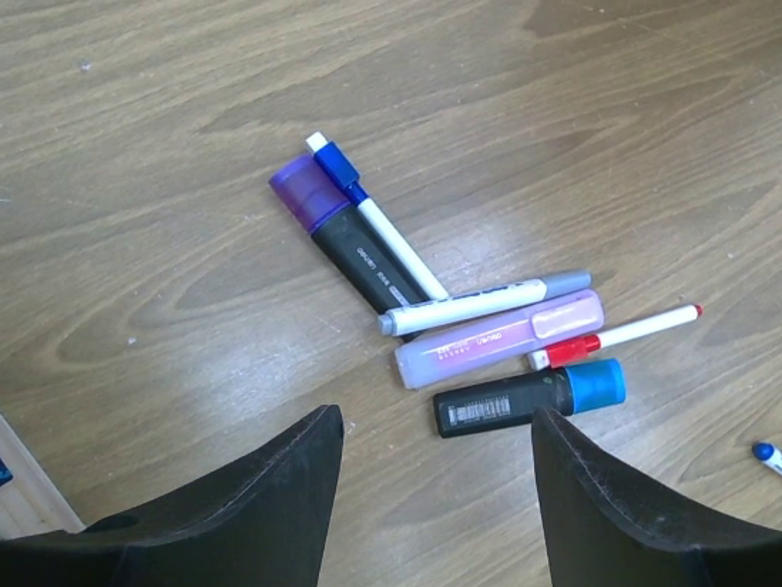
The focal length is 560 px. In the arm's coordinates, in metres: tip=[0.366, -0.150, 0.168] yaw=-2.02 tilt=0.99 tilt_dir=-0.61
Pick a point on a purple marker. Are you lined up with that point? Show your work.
Purple marker: at (466, 348)
Spot straight below the gripper: (381, 411)
Offset right in the image ≈ 0.042 m
Offset up in the image ≈ 0.032 m
Image right, in the arm's axes = (cos(yaw), sin(yaw)) = (cos(-2.02), sin(-2.02)) = (-0.434, -0.901)
Image up, in the arm's axes = (-sin(yaw), cos(yaw)) = (0.901, -0.434)
Move = offset right * image right + offset up * image up = 0.042 * (-0.434, -0.901) + 0.032 * (0.901, -0.434) = (0.011, -0.052) m
Goal = tip + move = (0.366, -0.150) + (0.011, -0.052) = (0.377, -0.202) m
Length of the move = sqrt(0.011^2 + (-0.052)^2) = 0.053 m
Lined up (within 0.02 m)? 0.053 >= 0.02, so no
